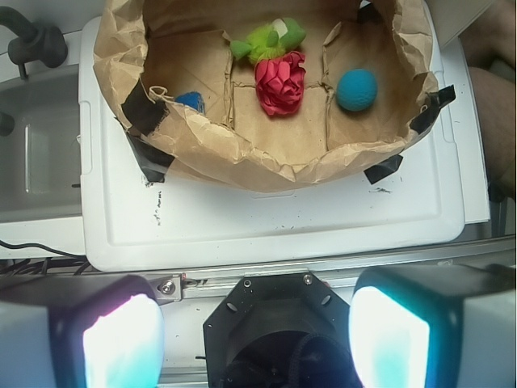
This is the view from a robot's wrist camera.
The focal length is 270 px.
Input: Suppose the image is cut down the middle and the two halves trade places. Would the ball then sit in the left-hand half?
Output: yes
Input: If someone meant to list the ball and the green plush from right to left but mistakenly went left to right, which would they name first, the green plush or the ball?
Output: the green plush
